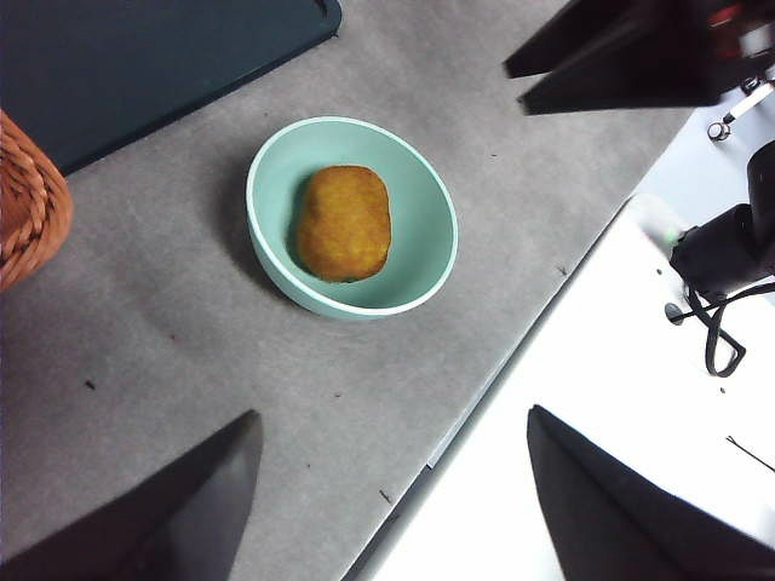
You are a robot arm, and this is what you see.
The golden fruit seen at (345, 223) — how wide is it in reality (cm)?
From the image, the width of the golden fruit seen at (345, 223) is estimated at 5.4 cm.
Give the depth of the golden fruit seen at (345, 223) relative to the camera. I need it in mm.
In camera coordinates, the golden fruit seen at (345, 223) has a depth of 305 mm.
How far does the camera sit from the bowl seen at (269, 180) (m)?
Along the camera's viewing axis, the bowl seen at (269, 180) is 0.306 m out.
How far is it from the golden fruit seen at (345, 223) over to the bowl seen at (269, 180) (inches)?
The straight-line distance between the golden fruit seen at (345, 223) and the bowl seen at (269, 180) is 1.9 in.
